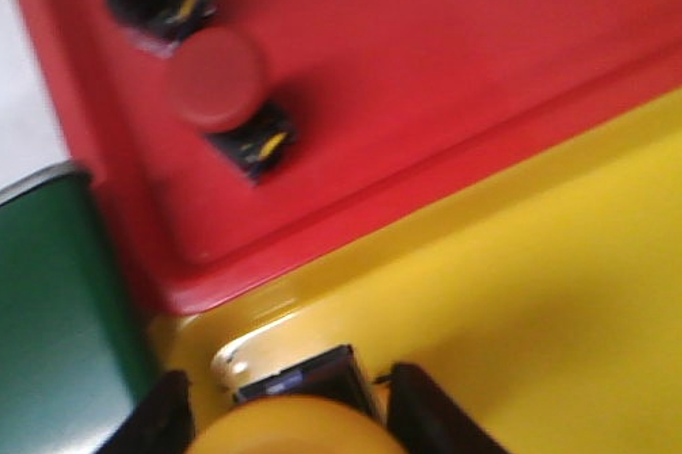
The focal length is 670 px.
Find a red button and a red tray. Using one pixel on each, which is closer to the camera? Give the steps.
Red button: at (217, 71), depth: about 23.6 cm
Red tray: at (437, 56), depth: about 30.6 cm
Depths: 23.6 < 30.6
Closer to the camera: red button
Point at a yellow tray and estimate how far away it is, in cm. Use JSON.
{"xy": [557, 290], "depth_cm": 28.4}
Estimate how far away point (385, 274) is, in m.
0.29
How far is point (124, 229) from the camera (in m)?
0.28
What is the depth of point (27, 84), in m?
0.33
